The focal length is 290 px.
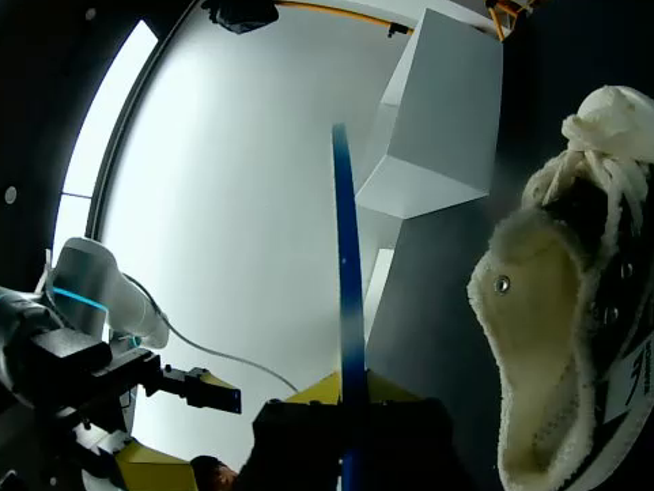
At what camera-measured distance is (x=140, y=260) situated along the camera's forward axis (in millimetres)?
1574

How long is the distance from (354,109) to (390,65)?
1.340 ft

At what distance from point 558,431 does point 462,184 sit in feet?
0.95

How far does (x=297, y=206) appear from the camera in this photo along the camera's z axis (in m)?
1.56

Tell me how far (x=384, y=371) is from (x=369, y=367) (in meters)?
0.12

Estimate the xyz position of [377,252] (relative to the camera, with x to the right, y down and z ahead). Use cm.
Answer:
(27.8, 3.6, 157.4)

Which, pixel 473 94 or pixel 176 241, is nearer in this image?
pixel 473 94

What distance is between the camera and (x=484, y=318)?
126 millimetres

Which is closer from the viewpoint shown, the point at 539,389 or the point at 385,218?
the point at 539,389

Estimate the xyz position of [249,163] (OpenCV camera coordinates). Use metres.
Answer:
(-0.447, -0.469, 1.556)

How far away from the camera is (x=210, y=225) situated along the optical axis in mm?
1565

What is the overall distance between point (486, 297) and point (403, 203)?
0.41 metres

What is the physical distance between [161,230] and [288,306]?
93.4 cm

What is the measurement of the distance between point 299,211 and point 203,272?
2.194 feet

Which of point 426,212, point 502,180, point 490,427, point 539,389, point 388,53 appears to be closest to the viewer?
point 539,389

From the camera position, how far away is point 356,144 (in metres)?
1.55

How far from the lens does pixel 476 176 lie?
31.2 cm

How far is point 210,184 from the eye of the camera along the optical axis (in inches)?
61.43

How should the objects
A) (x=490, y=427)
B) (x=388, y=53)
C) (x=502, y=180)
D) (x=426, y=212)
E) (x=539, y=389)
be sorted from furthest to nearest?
(x=388, y=53) → (x=426, y=212) → (x=502, y=180) → (x=490, y=427) → (x=539, y=389)

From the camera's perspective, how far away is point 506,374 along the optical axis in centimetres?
12.3

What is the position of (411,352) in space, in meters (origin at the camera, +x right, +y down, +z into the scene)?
(0.133, 0.171, 0.419)

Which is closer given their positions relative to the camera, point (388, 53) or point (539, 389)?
point (539, 389)

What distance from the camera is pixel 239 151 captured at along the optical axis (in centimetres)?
155.5
